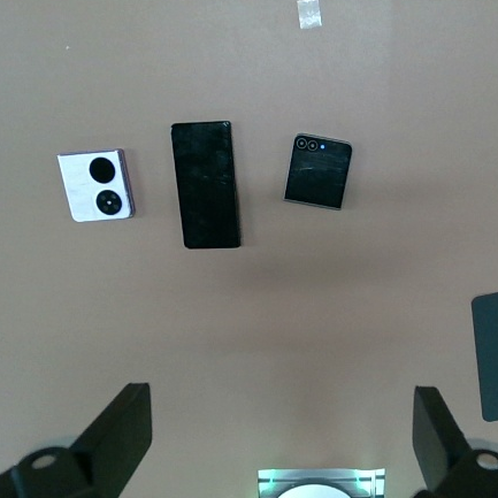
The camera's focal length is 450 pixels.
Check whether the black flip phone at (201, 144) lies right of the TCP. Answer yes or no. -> no
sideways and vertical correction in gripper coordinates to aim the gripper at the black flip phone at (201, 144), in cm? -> left: 12.2; up: 12.8
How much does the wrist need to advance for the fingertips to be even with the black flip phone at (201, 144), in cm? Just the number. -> 37.9
